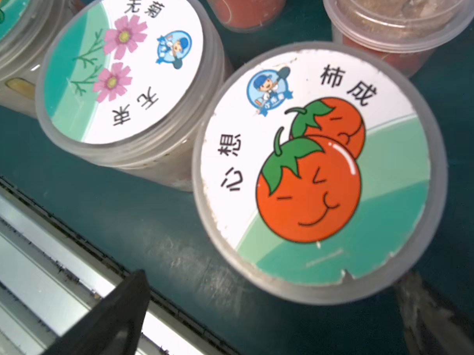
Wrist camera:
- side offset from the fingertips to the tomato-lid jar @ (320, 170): right: 16 mm
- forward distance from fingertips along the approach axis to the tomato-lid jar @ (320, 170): 11 mm
